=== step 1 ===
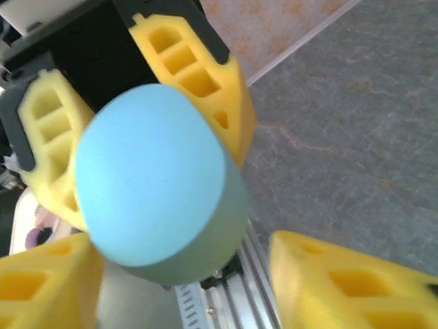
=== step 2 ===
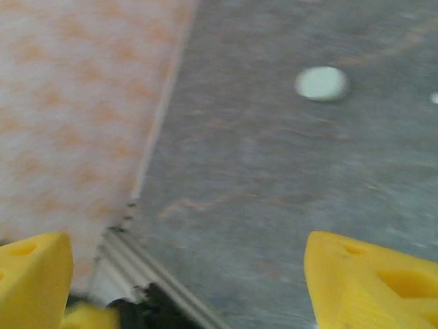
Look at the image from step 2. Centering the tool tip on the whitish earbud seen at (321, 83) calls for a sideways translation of 17.3 centimetres to the right.
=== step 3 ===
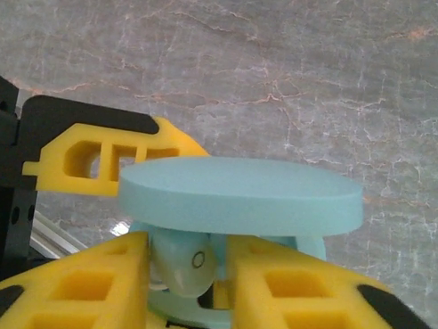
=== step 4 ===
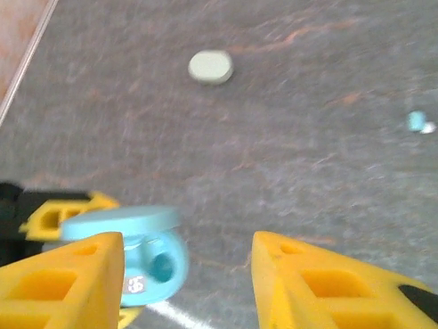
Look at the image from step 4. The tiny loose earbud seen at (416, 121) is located 38.0 centimetres from the end effector's fingertips.
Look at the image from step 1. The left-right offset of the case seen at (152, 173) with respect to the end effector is 0.9 centimetres to the left.
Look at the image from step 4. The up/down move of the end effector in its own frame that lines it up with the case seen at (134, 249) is 7.3 centimetres down.
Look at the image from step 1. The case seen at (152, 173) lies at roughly 8.3 centimetres from the camera.
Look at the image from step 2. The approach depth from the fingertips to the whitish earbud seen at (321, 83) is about 35.1 centimetres.
